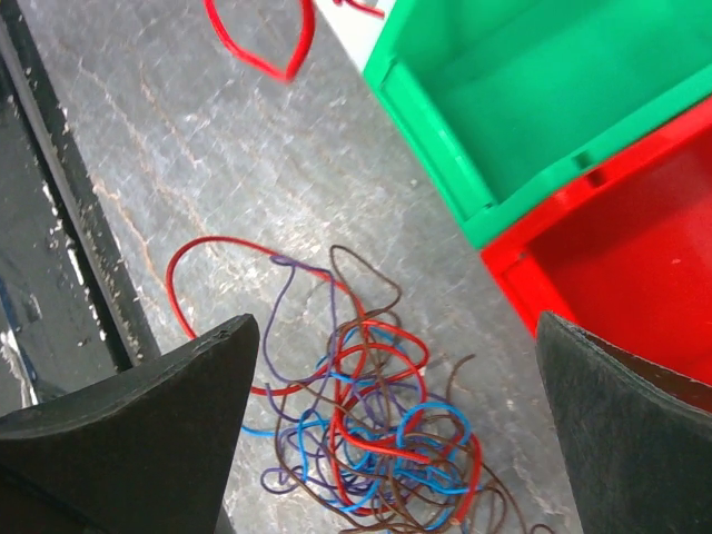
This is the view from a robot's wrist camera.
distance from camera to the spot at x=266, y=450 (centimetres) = 30.4
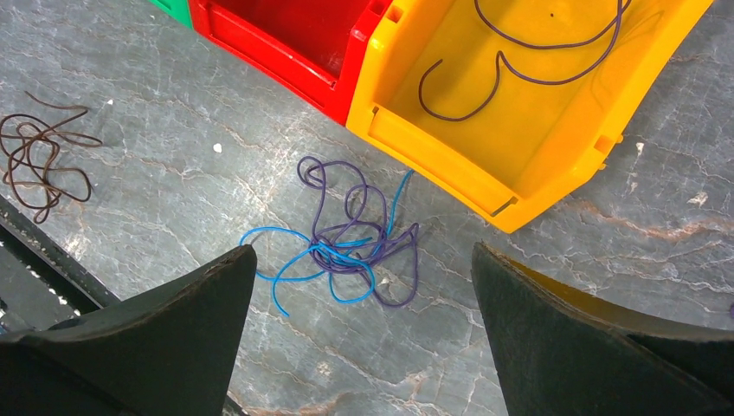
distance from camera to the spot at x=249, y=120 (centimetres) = 27.5
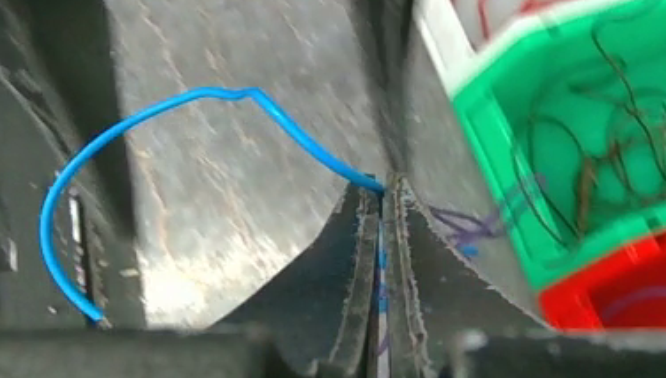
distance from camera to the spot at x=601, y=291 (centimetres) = 38.3
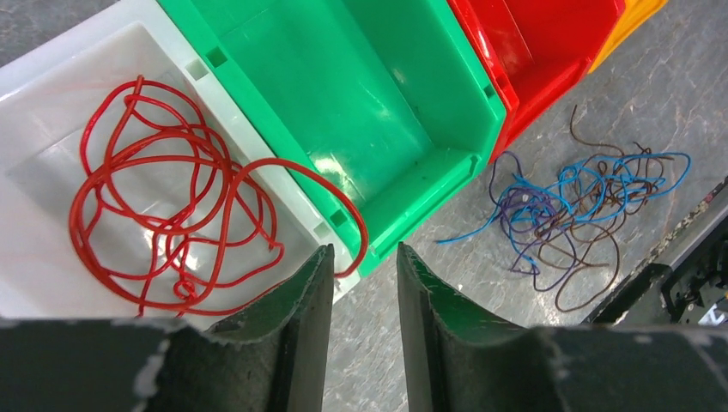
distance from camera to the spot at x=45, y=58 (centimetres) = 13.5
